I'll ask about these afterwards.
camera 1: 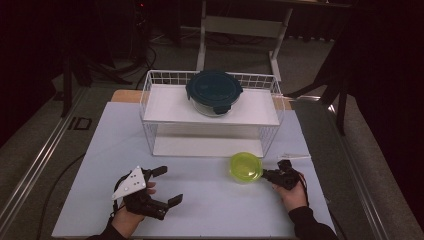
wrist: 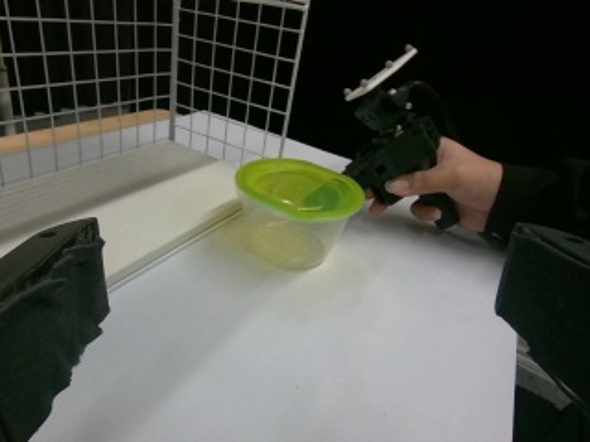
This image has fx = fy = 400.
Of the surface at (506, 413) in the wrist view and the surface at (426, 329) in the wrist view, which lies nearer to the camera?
surface at (506, 413) in the wrist view
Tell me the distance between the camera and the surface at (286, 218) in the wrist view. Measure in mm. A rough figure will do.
292
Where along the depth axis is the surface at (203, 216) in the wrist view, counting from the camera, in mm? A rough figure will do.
348
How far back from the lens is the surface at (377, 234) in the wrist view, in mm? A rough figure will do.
411
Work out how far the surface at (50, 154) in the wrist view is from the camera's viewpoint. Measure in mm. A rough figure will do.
420
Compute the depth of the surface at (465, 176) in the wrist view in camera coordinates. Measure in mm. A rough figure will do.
371
